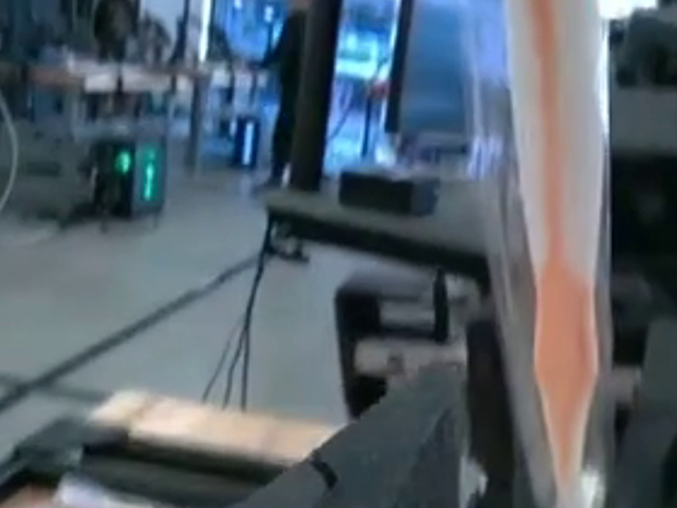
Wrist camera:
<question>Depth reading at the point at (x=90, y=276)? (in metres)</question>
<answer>roughly 3.89 m</answer>
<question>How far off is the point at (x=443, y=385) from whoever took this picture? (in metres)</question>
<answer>roughly 0.09 m</answer>
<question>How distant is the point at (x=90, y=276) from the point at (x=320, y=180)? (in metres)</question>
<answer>roughly 2.93 m</answer>
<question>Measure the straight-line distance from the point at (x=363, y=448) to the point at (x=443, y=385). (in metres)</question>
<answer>roughly 0.02 m</answer>
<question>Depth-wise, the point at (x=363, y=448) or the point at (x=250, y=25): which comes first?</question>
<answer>the point at (x=363, y=448)</answer>
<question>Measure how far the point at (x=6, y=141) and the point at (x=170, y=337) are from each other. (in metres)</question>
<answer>roughly 1.90 m</answer>
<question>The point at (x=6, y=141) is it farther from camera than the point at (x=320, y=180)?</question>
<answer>yes</answer>
